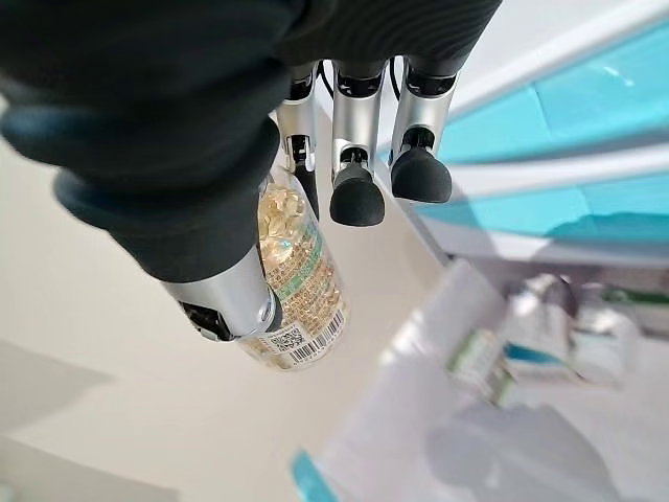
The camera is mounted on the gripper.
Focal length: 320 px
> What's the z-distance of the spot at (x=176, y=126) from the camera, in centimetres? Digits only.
4.3
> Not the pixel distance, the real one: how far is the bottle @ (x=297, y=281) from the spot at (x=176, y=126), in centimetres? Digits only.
7.2
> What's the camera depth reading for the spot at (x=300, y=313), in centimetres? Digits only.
11.3
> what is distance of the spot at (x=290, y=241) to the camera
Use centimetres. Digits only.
10.3
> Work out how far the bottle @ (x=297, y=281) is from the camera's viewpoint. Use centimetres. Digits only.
10.9
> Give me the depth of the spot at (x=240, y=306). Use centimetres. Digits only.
7.9
